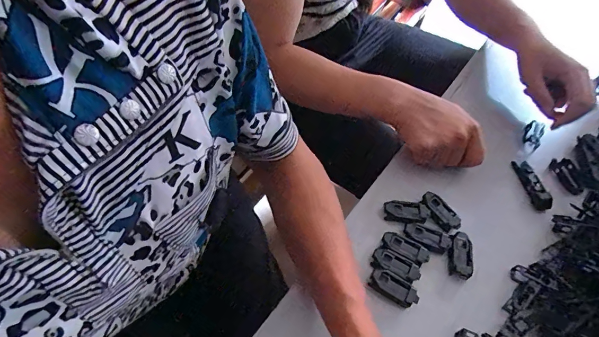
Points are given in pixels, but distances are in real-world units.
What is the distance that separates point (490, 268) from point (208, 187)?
1.026 feet

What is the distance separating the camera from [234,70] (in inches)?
10.49

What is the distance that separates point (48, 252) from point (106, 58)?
119 mm

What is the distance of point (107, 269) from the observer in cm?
24.1

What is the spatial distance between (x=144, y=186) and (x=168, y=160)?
2.2 cm

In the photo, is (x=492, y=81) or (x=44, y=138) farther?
(x=492, y=81)

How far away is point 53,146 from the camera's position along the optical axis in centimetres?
17.7

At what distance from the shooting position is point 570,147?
18.77 inches

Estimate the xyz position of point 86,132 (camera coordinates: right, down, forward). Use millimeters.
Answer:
(-109, -19, 184)

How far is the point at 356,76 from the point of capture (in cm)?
45.4

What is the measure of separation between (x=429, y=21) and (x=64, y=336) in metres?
1.162

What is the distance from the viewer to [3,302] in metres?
0.204

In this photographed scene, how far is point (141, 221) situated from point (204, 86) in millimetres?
101

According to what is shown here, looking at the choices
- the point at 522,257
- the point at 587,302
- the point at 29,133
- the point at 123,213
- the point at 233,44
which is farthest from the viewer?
the point at 522,257

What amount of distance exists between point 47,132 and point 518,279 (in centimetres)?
43.2

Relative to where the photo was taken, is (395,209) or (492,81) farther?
(492,81)

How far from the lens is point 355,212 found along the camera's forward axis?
420 mm

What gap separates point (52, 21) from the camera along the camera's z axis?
0.531 ft

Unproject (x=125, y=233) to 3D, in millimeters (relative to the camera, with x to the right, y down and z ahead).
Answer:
(-115, 43, 238)

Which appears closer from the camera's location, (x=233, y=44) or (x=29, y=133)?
(x=29, y=133)

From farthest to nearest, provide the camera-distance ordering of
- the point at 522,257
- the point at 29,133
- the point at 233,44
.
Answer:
the point at 522,257, the point at 233,44, the point at 29,133

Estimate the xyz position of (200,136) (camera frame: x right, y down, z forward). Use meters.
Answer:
(-0.070, -0.023, 0.257)

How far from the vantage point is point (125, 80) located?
0.195 meters
